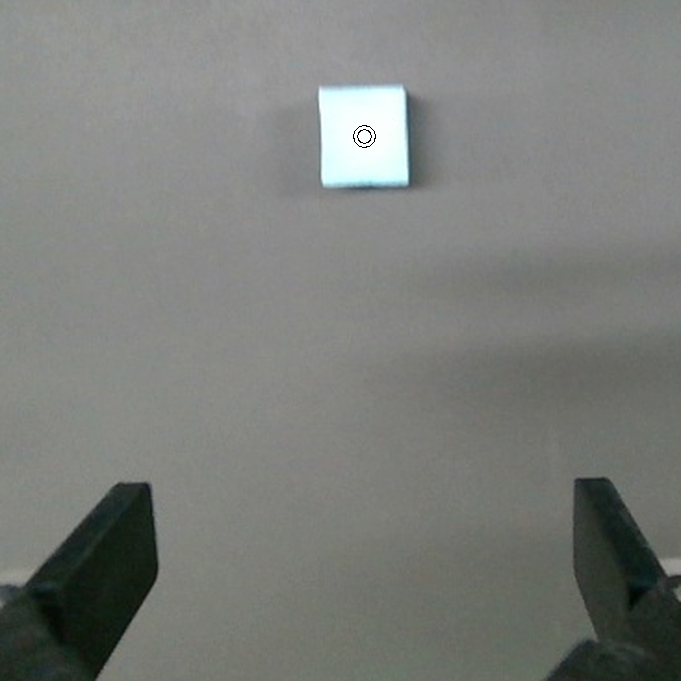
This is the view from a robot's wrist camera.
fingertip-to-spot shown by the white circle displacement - 2 centimeters to the left, then 11 centimeters up, then 33 centimeters forward
